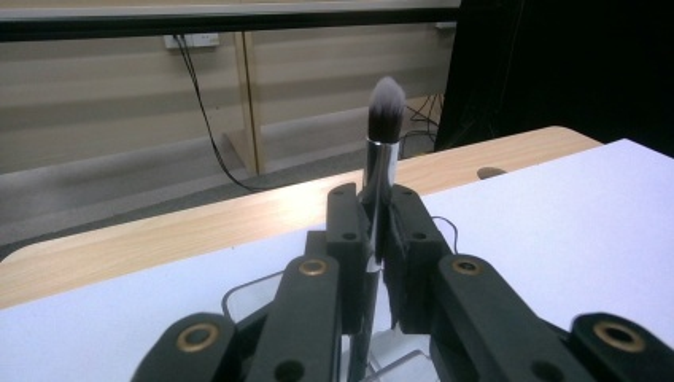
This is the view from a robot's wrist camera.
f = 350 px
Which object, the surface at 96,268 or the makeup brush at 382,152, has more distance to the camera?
That would be the surface at 96,268.
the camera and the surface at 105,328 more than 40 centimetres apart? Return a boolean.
false
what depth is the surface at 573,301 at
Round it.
About 28 centimetres.
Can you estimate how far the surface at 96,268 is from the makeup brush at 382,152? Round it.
Close to 33 centimetres.
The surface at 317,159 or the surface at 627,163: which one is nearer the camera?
The surface at 627,163, by the look of it.
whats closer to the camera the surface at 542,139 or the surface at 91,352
It's the surface at 91,352.
